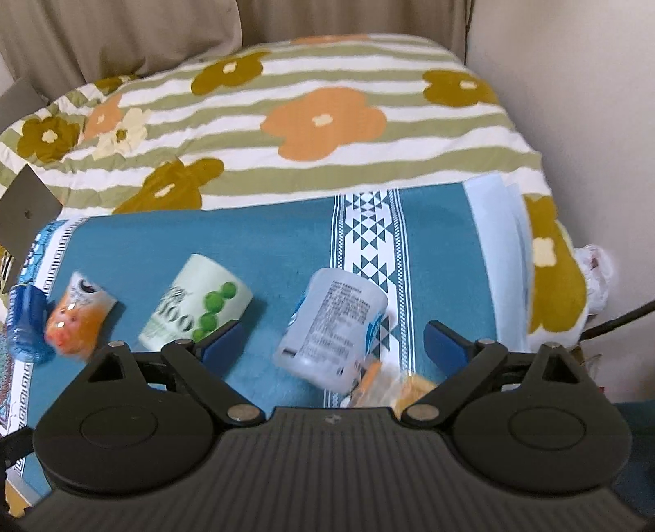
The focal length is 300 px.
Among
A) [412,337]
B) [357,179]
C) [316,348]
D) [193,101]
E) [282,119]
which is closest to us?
[316,348]

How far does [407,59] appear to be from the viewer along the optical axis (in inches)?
32.64

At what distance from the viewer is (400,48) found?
0.880 metres

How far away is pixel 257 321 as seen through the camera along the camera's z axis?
0.258 m

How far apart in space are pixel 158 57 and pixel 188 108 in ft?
2.128

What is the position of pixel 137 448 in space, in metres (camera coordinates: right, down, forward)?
(-0.035, 0.036, 0.039)

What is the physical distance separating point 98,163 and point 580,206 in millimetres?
1390

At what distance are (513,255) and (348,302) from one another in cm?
15.0

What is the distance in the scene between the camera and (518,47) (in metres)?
0.648

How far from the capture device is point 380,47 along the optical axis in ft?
2.848

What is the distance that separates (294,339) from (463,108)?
2.321ft

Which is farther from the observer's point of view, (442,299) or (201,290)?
(442,299)

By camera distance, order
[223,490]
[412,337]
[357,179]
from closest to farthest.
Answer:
[223,490] → [412,337] → [357,179]

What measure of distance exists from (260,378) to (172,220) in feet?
0.722

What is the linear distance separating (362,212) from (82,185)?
3.007ft

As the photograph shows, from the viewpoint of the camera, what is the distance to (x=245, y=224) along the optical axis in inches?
12.45

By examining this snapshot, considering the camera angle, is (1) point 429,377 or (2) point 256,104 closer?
(1) point 429,377

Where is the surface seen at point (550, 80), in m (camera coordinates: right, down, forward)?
(0.597, -0.462, 0.567)

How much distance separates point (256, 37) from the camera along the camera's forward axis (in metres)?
1.059

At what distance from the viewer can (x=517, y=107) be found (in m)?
0.765

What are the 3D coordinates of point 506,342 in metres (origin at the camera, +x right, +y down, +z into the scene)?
(0.134, 0.070, 0.199)

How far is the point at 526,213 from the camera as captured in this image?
9.58 inches
